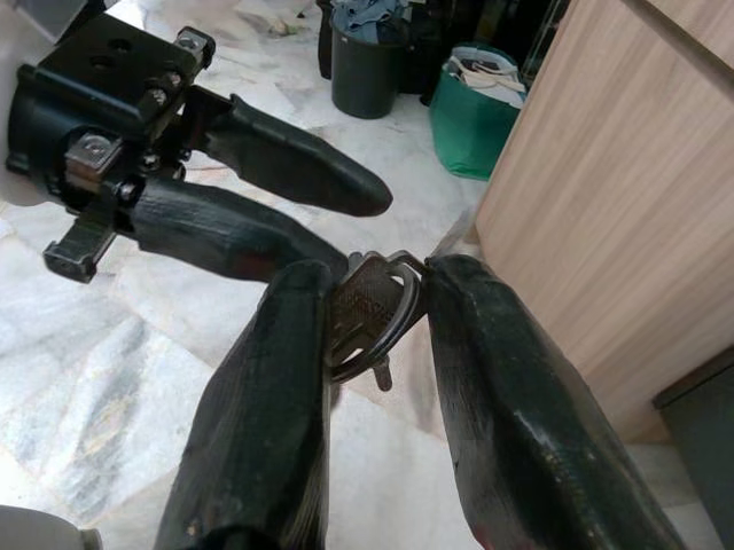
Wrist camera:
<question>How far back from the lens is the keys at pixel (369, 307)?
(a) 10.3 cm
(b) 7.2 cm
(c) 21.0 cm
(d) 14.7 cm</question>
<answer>(a)</answer>
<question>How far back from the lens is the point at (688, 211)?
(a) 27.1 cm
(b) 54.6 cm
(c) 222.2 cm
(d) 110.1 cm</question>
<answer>(b)</answer>
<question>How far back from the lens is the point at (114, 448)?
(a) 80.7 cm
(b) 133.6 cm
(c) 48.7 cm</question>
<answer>(a)</answer>
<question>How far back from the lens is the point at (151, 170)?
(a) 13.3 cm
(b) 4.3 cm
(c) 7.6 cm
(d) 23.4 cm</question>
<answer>(a)</answer>
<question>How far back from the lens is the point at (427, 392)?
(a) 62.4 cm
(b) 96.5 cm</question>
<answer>(b)</answer>
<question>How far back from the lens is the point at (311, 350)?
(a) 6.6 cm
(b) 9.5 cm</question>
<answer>(a)</answer>
